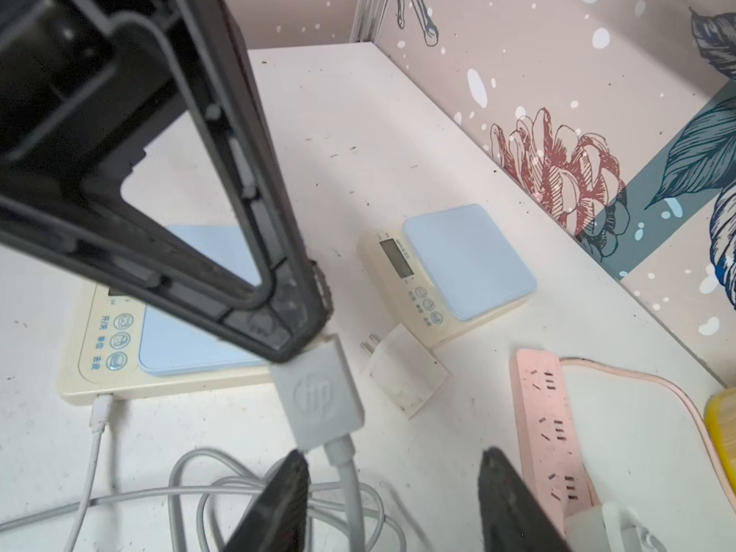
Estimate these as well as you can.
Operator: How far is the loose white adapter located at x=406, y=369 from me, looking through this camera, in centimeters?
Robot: 30.6 cm
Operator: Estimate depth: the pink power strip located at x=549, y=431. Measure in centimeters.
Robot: 33.5 cm
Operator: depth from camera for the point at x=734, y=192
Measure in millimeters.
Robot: 434 mm
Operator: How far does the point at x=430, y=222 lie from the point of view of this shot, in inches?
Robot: 17.1 in
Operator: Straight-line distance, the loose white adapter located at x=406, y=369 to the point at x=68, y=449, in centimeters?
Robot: 23.1 cm
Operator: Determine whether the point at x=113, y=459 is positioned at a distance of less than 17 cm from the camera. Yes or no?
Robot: no
